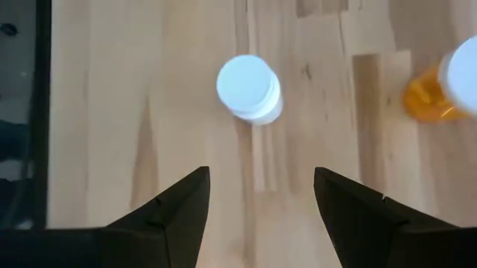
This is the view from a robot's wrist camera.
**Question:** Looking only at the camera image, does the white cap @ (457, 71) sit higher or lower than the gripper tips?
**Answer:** higher

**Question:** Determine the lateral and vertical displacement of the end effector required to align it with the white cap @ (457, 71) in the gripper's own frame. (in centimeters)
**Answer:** right by 10.4 cm; up by 4.2 cm

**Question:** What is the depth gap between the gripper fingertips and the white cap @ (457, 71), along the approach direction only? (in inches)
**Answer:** approximately 1.4 in

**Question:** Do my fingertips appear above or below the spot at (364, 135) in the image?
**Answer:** below

